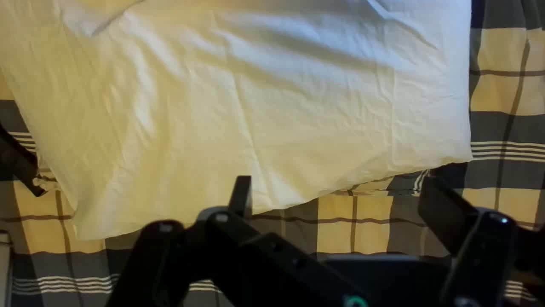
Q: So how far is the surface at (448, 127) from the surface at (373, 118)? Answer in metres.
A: Around 0.109 metres.
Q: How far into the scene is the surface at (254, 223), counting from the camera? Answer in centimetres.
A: Around 61.9 centimetres.
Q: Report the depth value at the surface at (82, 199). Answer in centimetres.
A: Around 42.9 centimetres.
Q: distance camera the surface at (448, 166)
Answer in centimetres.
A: Around 59.1 centimetres.
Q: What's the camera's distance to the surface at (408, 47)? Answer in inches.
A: Around 13.4 inches.
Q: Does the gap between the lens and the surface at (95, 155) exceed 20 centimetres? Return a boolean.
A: True
